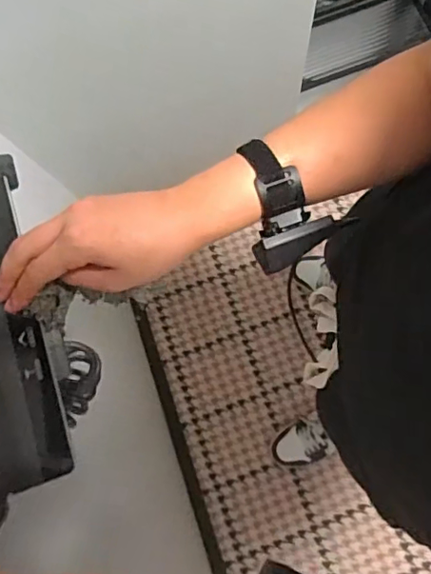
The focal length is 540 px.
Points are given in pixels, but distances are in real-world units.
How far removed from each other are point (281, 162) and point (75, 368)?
36.9cm

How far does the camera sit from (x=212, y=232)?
42.1cm

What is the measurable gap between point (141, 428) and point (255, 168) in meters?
1.15

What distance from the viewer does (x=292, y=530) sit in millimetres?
1427

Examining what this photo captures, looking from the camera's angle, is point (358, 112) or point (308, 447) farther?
point (308, 447)

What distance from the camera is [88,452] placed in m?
1.40

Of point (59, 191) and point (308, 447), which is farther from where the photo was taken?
point (308, 447)

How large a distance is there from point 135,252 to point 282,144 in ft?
0.47

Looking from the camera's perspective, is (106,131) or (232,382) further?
(232,382)

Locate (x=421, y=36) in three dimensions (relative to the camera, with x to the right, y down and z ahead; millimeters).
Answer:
(500, -606, 1188)

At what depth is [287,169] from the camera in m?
0.41

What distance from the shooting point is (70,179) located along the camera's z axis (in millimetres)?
1163

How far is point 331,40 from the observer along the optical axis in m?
1.22

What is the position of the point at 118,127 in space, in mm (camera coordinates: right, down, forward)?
(-202, -334, 1085)

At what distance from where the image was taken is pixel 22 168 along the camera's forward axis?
112.3 cm

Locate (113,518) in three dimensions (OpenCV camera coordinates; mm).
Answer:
(-219, 491, 1314)

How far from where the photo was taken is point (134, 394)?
146.5cm

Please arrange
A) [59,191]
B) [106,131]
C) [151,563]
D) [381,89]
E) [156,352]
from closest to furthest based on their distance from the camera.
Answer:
[381,89]
[106,131]
[59,191]
[151,563]
[156,352]

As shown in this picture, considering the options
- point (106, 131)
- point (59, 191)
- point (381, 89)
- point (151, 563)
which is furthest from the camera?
point (151, 563)

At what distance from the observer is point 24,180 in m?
1.15

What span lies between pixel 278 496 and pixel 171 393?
36.4cm

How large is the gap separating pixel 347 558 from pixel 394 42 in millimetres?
1249

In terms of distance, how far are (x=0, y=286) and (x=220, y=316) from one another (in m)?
1.08
